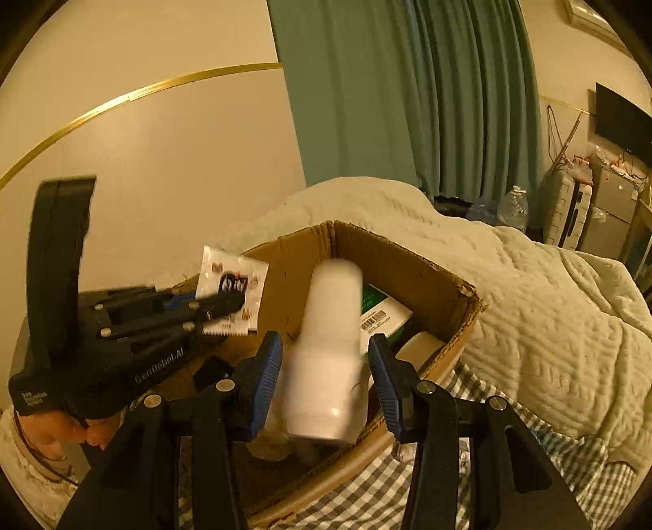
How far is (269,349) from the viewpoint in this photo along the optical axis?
0.10 m

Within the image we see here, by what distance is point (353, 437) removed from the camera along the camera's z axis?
98 millimetres

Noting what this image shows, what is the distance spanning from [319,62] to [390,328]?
3.320ft

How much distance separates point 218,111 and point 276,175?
29.0 centimetres

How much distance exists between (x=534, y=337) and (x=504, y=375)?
6.5 centimetres

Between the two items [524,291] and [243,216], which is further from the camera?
[243,216]

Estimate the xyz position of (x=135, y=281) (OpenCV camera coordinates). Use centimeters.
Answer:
(-48.7, 2.2, 50.8)

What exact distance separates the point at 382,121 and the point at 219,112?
0.95 metres

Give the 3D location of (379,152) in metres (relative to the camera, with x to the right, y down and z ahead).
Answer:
(0.293, -0.657, 1.238)

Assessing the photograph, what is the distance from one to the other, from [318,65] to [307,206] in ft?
2.08

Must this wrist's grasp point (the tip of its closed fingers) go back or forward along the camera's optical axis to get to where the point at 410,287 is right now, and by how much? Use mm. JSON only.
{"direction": "forward", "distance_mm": 128}

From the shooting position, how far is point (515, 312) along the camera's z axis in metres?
0.26

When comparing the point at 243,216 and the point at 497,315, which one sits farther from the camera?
the point at 243,216

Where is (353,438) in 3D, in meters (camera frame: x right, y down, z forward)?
(0.013, 0.077, 0.098)

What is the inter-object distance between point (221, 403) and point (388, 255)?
235mm

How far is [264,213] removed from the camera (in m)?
0.77

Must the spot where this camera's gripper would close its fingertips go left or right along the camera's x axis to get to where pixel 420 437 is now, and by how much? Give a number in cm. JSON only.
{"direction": "right", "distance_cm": 2.7}

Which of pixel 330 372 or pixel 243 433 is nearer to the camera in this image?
pixel 243 433

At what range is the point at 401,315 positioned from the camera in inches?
10.53

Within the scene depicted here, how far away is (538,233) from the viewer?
1426 millimetres

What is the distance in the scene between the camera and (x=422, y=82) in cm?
140.0

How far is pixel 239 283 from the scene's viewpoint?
215mm

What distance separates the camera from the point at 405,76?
1.20 metres

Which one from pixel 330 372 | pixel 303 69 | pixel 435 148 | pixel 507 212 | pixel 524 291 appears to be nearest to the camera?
pixel 330 372

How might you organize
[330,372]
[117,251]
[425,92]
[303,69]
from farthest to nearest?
[425,92], [303,69], [117,251], [330,372]

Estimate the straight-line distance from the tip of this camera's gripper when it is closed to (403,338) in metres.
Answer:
0.17

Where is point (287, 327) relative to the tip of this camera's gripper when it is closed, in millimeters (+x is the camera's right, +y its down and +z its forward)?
(-56, 43, 225)
